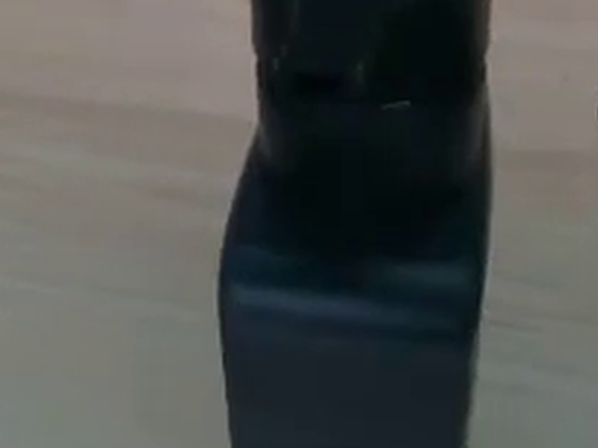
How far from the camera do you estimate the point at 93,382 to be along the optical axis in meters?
0.246

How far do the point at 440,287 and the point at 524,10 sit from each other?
26.1 centimetres

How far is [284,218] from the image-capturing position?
0.134 m

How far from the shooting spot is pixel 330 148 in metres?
0.127

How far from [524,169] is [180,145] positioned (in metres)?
0.109

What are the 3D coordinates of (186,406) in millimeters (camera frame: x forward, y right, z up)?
(241, -29, -45)

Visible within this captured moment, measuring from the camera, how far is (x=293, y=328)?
13.1 centimetres

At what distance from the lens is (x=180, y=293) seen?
268 millimetres

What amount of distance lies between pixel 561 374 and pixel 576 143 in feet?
0.298

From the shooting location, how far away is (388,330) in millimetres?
130

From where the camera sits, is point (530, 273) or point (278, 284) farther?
point (530, 273)

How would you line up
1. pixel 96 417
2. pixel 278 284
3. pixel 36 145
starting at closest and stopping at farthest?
pixel 278 284 → pixel 96 417 → pixel 36 145

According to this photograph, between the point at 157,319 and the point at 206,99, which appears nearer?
the point at 157,319

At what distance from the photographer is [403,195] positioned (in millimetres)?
131

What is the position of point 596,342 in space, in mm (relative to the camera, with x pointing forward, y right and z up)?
(253, 73, -29)

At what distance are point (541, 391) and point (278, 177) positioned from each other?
5.25 inches

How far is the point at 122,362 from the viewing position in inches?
9.91

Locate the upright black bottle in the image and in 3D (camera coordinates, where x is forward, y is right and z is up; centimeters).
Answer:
[353,333], at (13.0, 0.7, -1.4)
